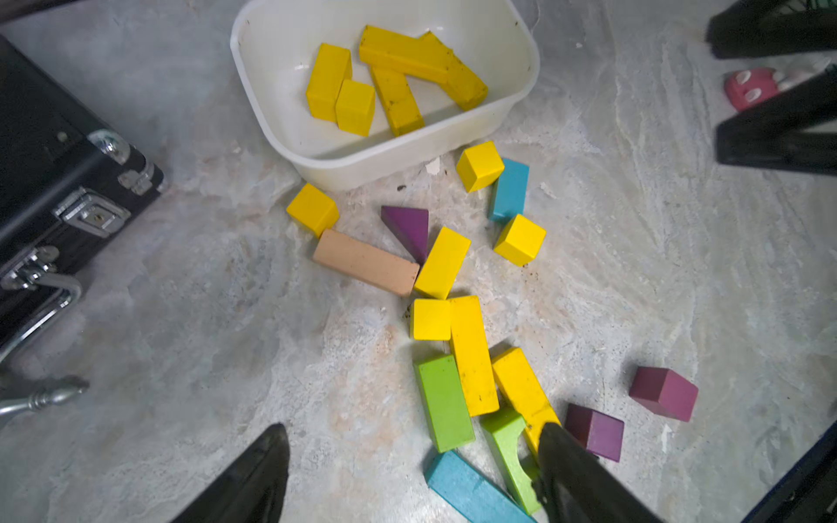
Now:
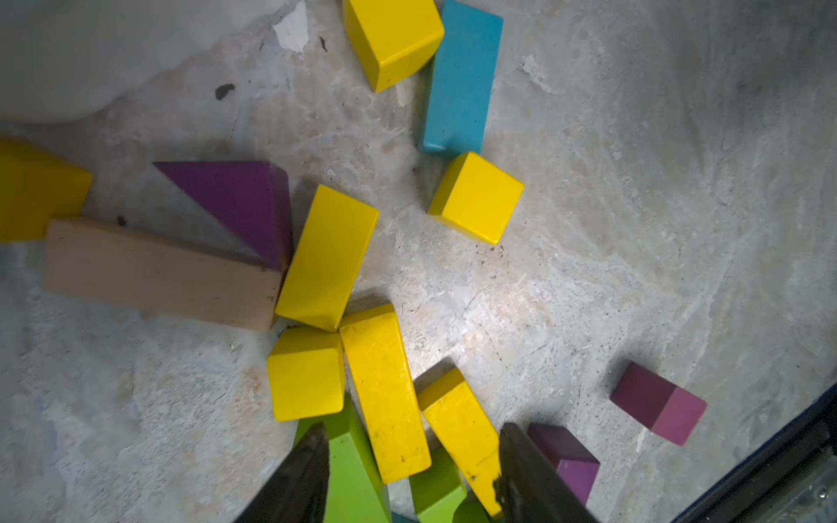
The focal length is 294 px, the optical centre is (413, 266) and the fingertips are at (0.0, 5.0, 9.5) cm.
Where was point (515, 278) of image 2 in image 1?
[546, 293]
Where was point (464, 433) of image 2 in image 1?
[522, 387]
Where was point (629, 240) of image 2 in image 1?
[617, 279]
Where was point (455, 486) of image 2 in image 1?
[517, 417]
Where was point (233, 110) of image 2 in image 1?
[403, 195]
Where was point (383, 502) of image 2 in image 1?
[468, 422]
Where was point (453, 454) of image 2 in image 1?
[514, 402]
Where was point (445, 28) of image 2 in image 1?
[504, 166]
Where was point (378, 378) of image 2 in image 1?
[466, 335]
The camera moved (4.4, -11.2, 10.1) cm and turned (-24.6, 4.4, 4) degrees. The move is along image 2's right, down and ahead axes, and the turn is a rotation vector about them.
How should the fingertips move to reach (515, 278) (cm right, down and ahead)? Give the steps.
In image 1: (546, 293)
Lens distortion: small
Corrected for the turn = (546, 293) rotated by (24.6, -4.4, -4) degrees = (524, 155)
Shift in y = 155 - 278 = -123 px
Pixels from centre = 155 - 266 = -111 px
Depth = (focal length * move down - pixels from centre * move ahead) / shift = (294 * (-11.2) - (-111) * 10.1) / (-123) = (-3292.8 - (-1121.1)) / (-123) = -2171.7 / (-123) = 17.7 cm
Right of the camera = (x - centre x) * depth / focal length = (515 - 413) * 17.7 / 294 = 6.1 cm
Down from the camera = (y - centre y) * depth / focal length = (278 - 266) * 17.7 / 294 = 0.7 cm
From the fingertips = (right, down, depth) - fingertips = (6.1, 0.7, 17.7) - (0.0, 5.0, 9.5) = (6.1, -4.3, 8.2) cm
Between the fingers? no
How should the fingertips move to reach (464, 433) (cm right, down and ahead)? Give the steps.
In image 1: (522, 387)
Lens distortion: small
Corrected for the turn = (522, 387) rotated by (24.6, -4.4, -4) degrees = (493, 247)
Shift in y = 247 - 433 = -186 px
Pixels from centre = 247 - 266 = -19 px
Depth = (focal length * move down - pixels from centre * move ahead) / shift = (294 * (-11.2) - (-19) * 10.1) / (-186) = (-3292.8 - (-191.9)) / (-186) = -3100.9 / (-186) = 16.7 cm
Right of the camera: about 2.9 cm
Down from the camera: about 8.9 cm
From the fingertips = (right, down, depth) - fingertips = (2.9, 8.9, 16.7) - (0.0, 5.0, 9.5) = (2.9, 3.9, 7.2) cm
Between the fingers? no
